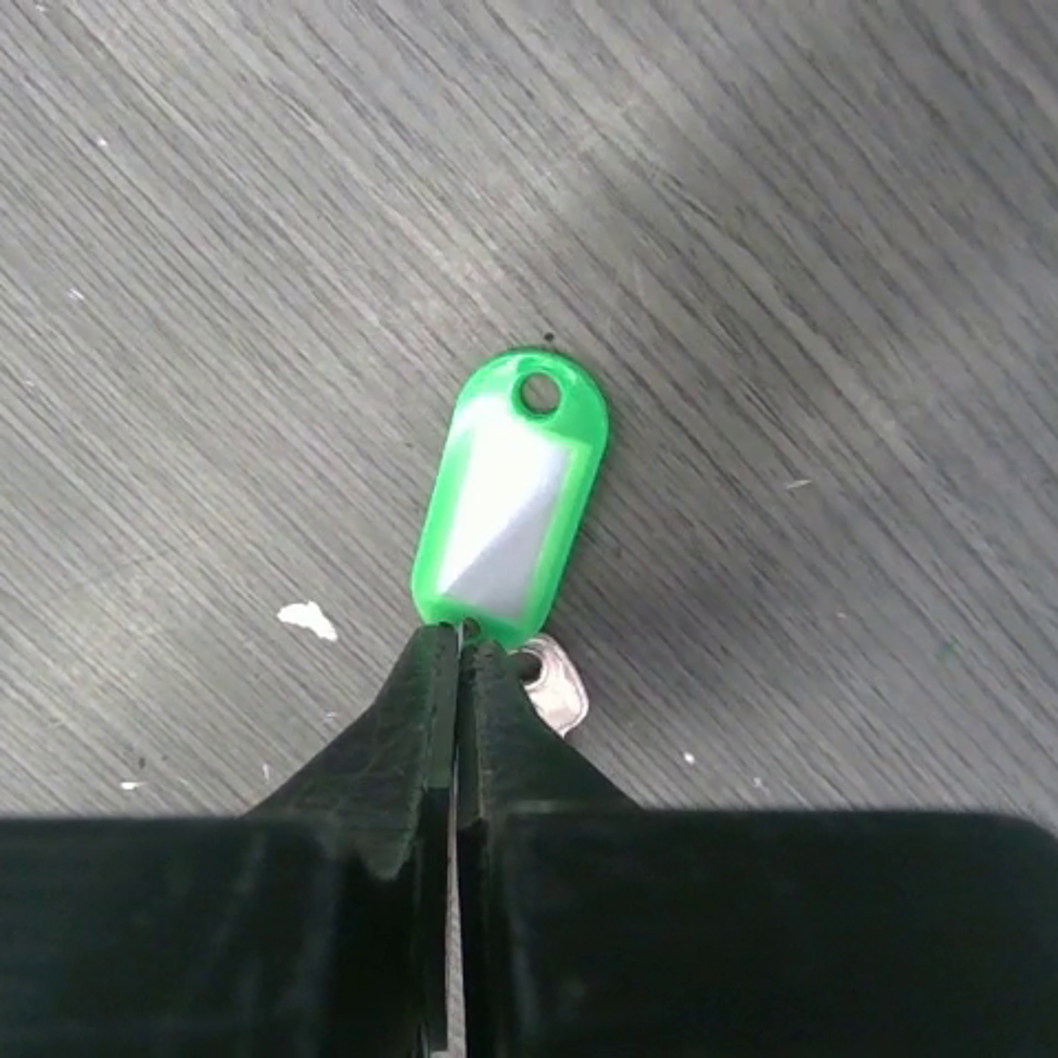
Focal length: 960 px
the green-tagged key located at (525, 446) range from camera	5 inches
